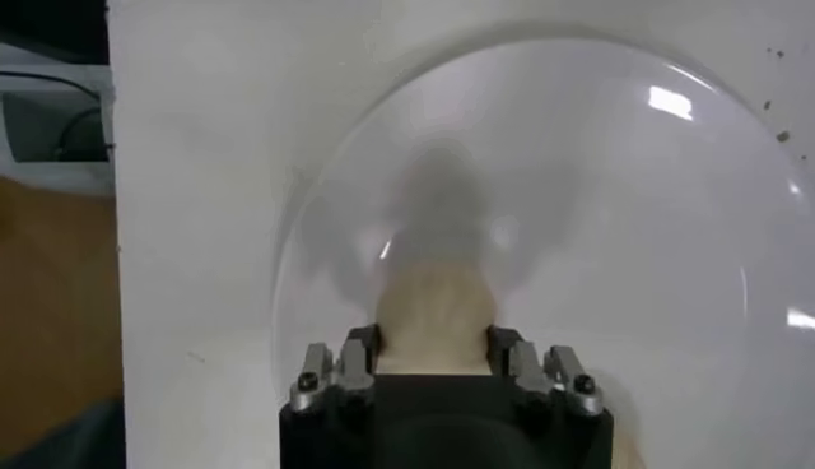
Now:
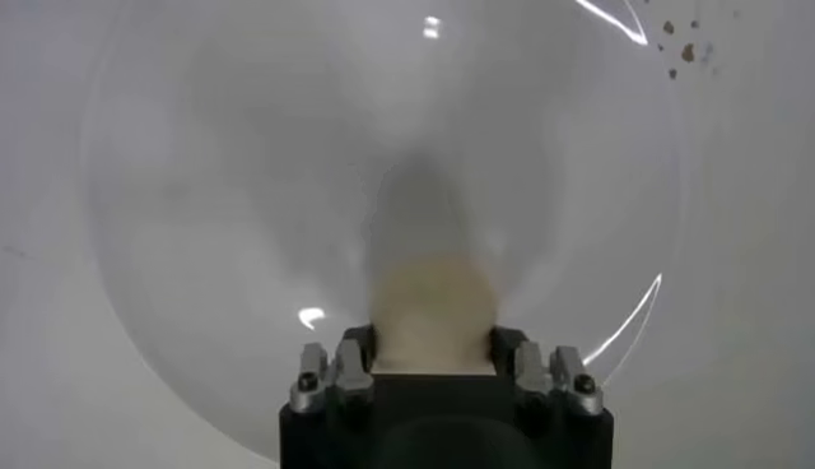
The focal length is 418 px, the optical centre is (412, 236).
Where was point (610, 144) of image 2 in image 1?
[753, 299]
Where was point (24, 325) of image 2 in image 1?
[204, 423]
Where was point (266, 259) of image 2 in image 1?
hidden
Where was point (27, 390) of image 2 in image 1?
out of view
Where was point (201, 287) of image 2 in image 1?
hidden
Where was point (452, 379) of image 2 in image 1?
on the gripper
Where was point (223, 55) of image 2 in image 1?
[400, 200]
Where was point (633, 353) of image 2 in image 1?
out of view
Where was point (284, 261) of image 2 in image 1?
hidden
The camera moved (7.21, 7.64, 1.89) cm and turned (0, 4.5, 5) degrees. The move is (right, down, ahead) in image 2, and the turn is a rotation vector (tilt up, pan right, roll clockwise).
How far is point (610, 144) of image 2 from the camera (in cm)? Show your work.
Same point in image 1: (753, 299)
Lens distortion: small
Without the rotation = (753, 299) rotated by (0, -4.5, -5) degrees = (705, 269)
Shift in y = 269 - 144 = 125 px
Pixels from centre = 269 - 236 = 33 px
Depth = (focal length * move down - pixels from centre * move ahead) / shift = (418 * 7.64 - 33 * 1.89) / 125 = (3193.52 - 62.37) / 125 = 3131.15 / 125 = 25.0 cm
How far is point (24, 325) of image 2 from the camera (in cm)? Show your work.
Same point in image 1: (204, 423)
Lens distortion: small
Without the rotation = (204, 423) rotated by (0, -4.5, -5) degrees = (180, 451)
Shift in x = 180 - 24 = 156 px
Pixels from centre = 180 - 412 = -232 px
Depth = (focal length * move right - pixels from centre * move ahead) / shift = (418 * 7.21 - (-232) * 1.89) / 156 = (3013.78 - (-438.48)) / 156 = 3452.26 / 156 = 22.1 cm
